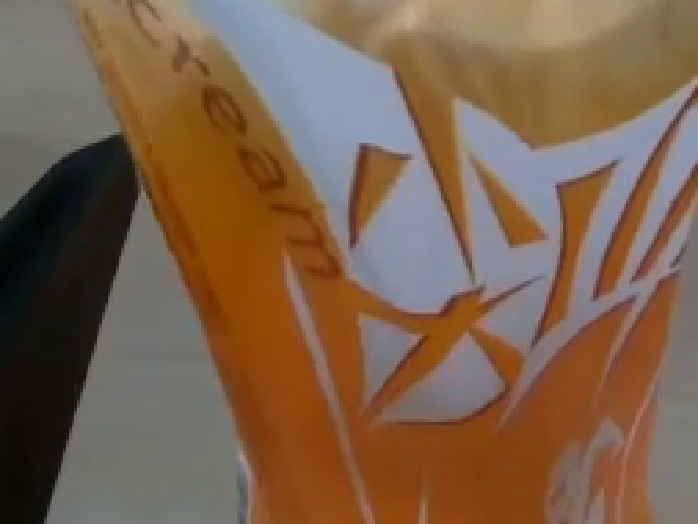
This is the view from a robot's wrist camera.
Could you estimate how far the spot at pixel 95,495 is from the camera?
Answer: 19.9 centimetres, roughly.
Need depth of the spot at pixel 62,39 from the camera.
Answer: Its depth is about 31.3 centimetres.
Would you say the spot at pixel 97,461 or the spot at pixel 26,56 is farther from the camera?
Answer: The spot at pixel 26,56, I'd say.
